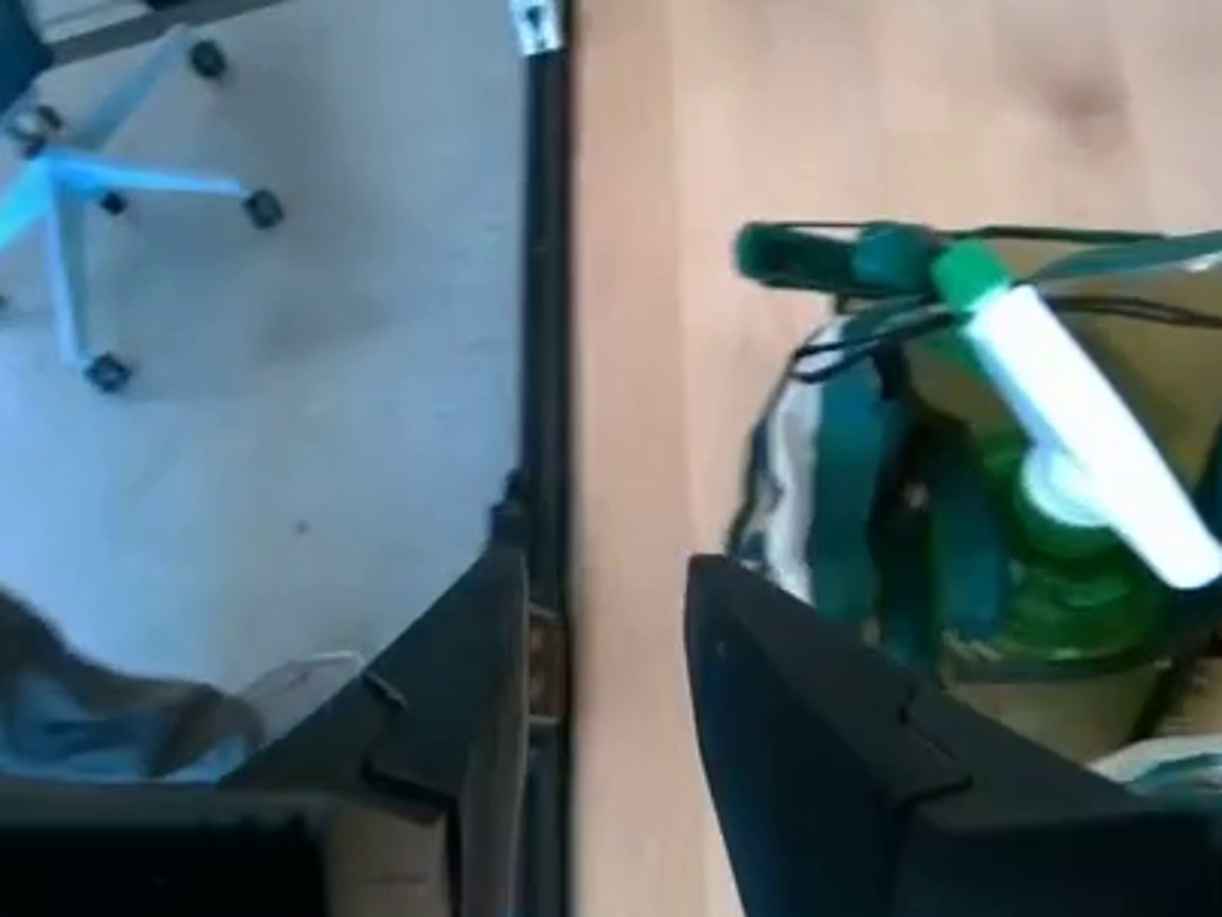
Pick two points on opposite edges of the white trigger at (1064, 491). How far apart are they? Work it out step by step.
True span ~ 2.4 cm
Opposite edges: (1027, 454), (1098, 525)
Apparent span = sqrt((1098 - 1027)**2 + (525 - 454)**2) = 100 px
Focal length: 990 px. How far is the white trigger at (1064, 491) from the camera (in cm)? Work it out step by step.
Depth = focal length * true span / apparent span = 990 * 2.4 / 100 = 23.8 cm
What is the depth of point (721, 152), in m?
0.46
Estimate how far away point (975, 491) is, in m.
0.28
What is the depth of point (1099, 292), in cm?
25.1
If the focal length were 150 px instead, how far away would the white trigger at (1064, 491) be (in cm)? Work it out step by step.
Depth = focal length * true span / apparent span = 150 * 2.4 / 100 = 3.6 cm
